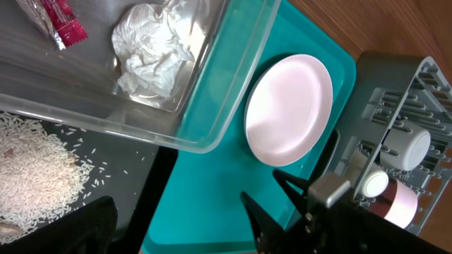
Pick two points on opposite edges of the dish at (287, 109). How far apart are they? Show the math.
Real size ≈ 18.8 cm
Edge pixels: (256, 156), (320, 61)
Apparent size = sqrt((320 - 256)^2 + (156 - 61)^2) = 115 px
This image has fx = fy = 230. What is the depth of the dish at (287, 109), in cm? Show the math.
Distance from the camera = focal length * real size / apparent size = 230 * 18.8 / 115 = 37.6 cm
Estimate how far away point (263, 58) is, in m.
0.34
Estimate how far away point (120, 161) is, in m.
0.28
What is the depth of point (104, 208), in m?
0.09
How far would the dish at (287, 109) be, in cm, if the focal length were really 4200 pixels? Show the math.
Distance from the camera = focal length * real size / apparent size = 4200 * 18.8 / 115 = 686.6 cm
